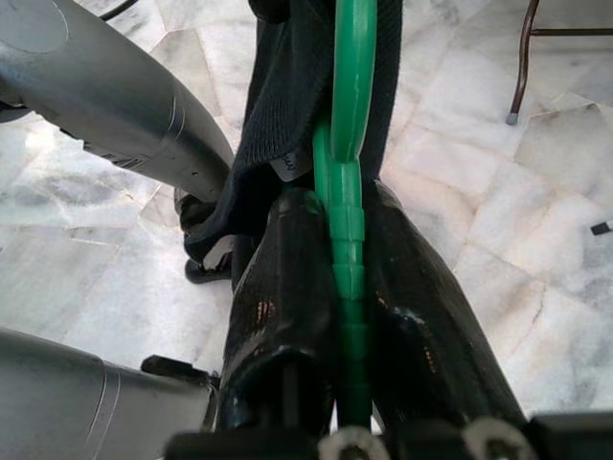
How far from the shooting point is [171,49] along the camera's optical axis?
3.559ft

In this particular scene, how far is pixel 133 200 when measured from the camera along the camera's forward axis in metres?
0.939

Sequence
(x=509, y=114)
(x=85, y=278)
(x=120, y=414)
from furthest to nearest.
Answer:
1. (x=509, y=114)
2. (x=85, y=278)
3. (x=120, y=414)

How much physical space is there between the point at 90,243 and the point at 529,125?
3.753ft

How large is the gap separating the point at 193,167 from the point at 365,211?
0.339m

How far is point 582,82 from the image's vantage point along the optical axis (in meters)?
1.080

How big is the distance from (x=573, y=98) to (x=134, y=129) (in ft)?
3.865

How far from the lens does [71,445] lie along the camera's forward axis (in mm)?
226

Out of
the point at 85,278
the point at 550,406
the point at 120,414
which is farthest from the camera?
the point at 85,278

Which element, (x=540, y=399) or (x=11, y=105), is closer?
(x=11, y=105)

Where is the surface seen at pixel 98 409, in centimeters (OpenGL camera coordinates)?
(-13.1, -11.3, -24.1)

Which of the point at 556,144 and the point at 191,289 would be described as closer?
the point at 191,289

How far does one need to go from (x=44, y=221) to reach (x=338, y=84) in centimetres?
107.5

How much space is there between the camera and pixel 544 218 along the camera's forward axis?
35.45 inches

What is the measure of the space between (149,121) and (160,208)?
0.652 metres

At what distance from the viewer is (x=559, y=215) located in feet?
2.960

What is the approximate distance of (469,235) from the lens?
35.00 inches

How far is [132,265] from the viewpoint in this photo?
86.8 cm

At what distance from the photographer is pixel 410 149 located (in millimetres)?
1010

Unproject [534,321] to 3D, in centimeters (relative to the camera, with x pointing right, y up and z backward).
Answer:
(47.2, -19.3, -80.2)

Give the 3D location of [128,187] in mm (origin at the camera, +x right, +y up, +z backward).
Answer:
(-444, 102, -957)

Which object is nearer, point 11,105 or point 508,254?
point 11,105

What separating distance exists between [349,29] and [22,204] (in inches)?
44.97
